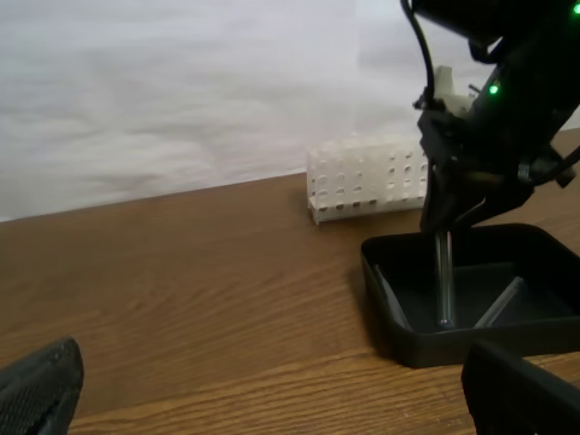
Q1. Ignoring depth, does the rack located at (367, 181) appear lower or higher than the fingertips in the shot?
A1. higher

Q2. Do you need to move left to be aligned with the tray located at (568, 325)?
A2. no

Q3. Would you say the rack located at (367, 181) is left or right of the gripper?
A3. right

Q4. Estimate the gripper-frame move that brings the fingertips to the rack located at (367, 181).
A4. right 111 millimeters, down 102 millimeters, forward 394 millimeters

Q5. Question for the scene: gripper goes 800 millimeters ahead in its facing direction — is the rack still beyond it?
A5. no

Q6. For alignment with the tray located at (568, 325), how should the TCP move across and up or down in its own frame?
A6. right 218 millimeters, down 125 millimeters

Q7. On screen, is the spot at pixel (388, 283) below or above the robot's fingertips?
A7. above

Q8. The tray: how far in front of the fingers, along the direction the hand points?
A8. 159 millimeters

